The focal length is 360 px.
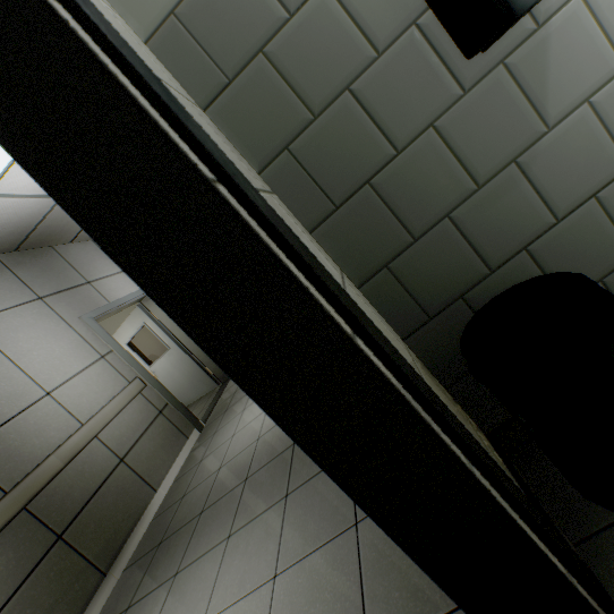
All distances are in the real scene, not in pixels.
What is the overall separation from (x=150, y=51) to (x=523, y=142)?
1.16 meters

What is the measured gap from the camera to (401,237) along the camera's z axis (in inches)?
47.0

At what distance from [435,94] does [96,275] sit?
5709 mm

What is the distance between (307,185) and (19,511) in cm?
338

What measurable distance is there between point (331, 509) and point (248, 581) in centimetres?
56

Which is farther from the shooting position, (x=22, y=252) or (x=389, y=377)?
(x=22, y=252)

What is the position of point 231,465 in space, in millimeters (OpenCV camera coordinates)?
(-670, 1407, 3272)

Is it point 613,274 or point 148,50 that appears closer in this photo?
point 148,50

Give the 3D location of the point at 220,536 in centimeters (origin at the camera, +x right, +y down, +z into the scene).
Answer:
(-57, 151, 243)

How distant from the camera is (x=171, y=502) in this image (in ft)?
11.9

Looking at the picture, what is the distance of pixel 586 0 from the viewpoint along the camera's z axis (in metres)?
0.99

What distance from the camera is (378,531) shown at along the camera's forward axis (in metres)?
1.52

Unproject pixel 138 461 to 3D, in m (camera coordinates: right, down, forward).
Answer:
(-1.83, 1.68, 4.00)

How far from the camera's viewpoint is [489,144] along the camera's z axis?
110 cm

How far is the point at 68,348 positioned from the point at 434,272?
175 inches

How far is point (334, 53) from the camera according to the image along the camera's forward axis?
1.06 m

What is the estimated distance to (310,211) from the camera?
1.19m

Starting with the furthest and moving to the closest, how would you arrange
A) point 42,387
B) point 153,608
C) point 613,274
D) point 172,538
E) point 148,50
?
point 42,387, point 172,538, point 153,608, point 613,274, point 148,50

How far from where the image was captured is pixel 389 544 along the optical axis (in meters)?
1.43

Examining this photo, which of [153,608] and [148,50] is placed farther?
[153,608]

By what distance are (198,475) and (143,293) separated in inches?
138

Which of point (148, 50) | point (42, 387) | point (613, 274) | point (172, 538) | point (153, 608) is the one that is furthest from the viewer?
point (42, 387)

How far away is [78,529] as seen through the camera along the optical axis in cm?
312
